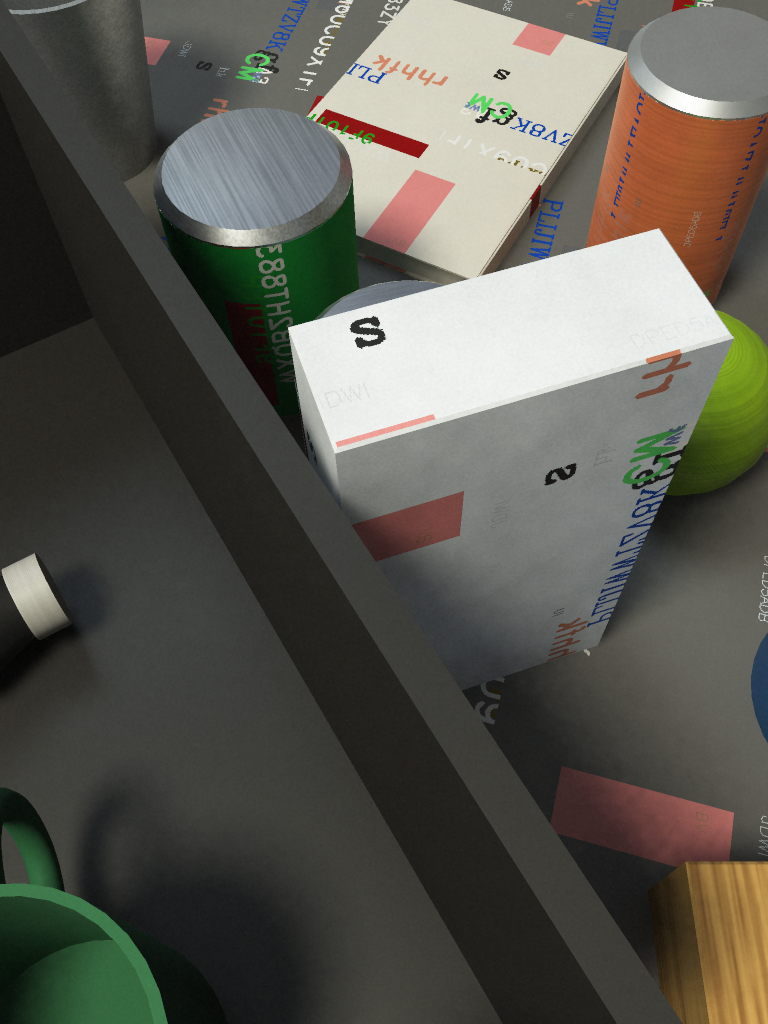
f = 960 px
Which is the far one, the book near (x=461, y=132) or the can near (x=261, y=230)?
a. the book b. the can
a.
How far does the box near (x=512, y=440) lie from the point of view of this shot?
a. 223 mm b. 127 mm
a.
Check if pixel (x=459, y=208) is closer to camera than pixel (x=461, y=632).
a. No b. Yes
a.
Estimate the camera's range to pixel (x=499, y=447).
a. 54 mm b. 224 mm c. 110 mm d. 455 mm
b.
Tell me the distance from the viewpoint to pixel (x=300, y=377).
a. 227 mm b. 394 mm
a.
